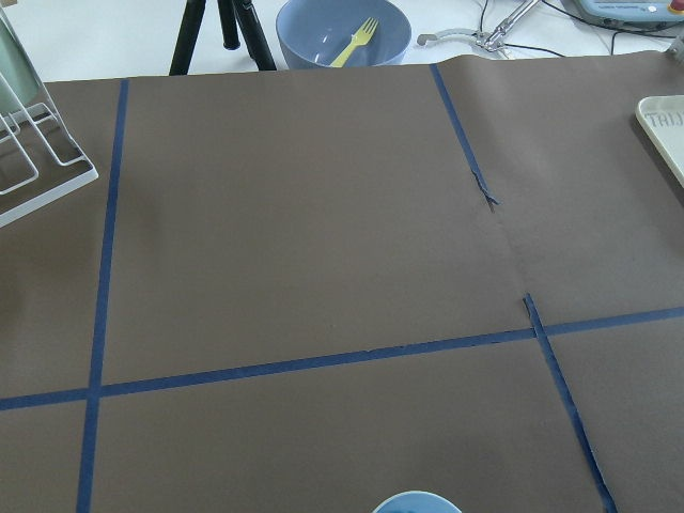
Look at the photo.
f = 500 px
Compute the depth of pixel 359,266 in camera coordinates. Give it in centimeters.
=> Close to 49.7 cm.
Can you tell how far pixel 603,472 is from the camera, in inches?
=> Depth: 16.1 in.
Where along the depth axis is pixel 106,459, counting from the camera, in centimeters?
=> The depth is 38.7 cm.
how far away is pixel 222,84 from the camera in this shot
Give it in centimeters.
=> That's 61.9 cm.
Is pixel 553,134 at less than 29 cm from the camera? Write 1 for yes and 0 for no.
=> 0
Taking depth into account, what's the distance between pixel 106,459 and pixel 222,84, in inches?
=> Roughly 17.4 in in a straight line.
